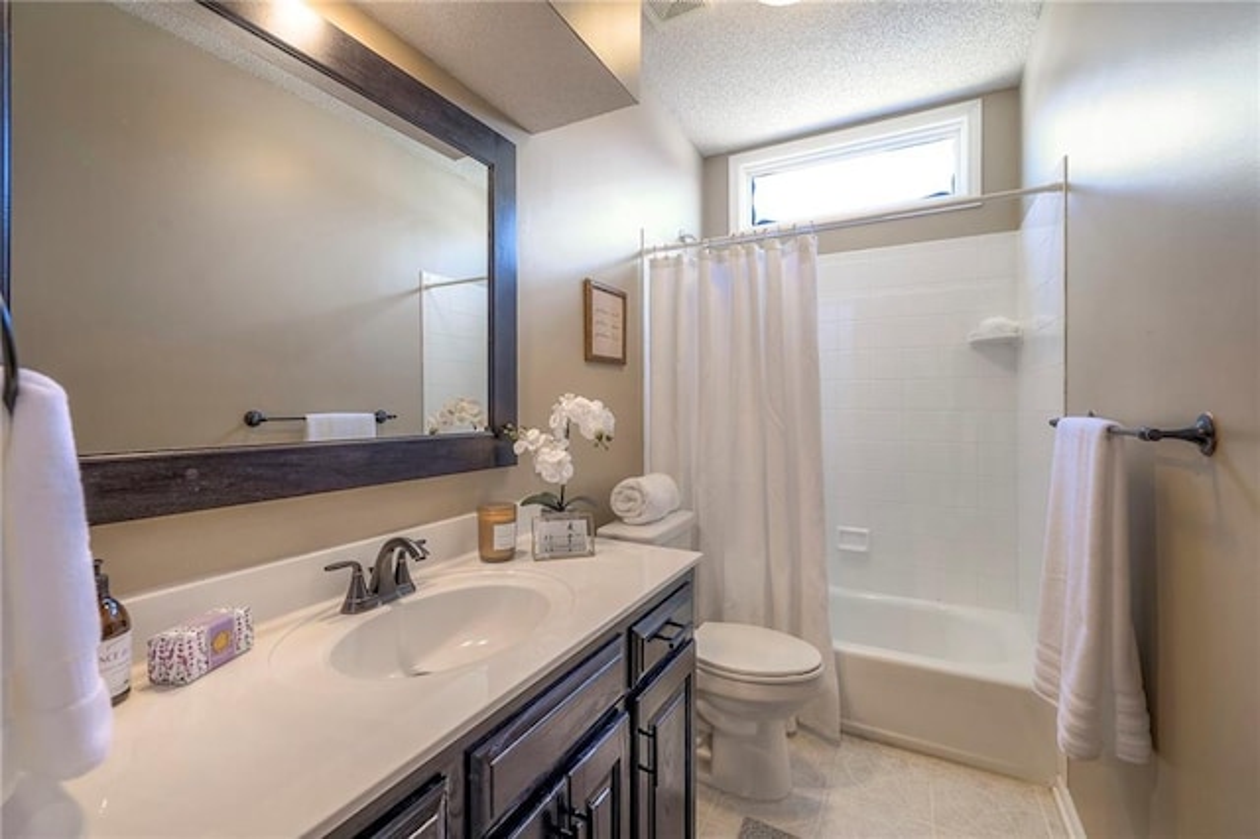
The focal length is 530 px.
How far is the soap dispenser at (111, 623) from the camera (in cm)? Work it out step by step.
Endpoints: (102, 561), (111, 699)
True size ≈ 17.9 cm
Size in pixels = √((111 - 102)² + (699 - 561)²) = 138 px
Depth = focal length · true size / size in pixels = 530 · 17.9 / 138 = 68.7 cm
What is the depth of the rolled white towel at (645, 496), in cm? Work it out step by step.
Endpoints: (609, 499), (681, 499)
True size ≈ 24.8 cm
Size in pixels = 681 - 609 = 72 px
Depth = focal length · true size / size in pixels = 530 · 24.8 / 72 = 182.6 cm
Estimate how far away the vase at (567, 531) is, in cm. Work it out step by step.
Endpoints: (531, 534), (594, 534)
True size ≈ 16.3 cm
Size in pixels = 594 - 531 = 63 px
Depth = focal length · true size / size in pixels = 530 · 16.3 / 63 = 137.1 cm
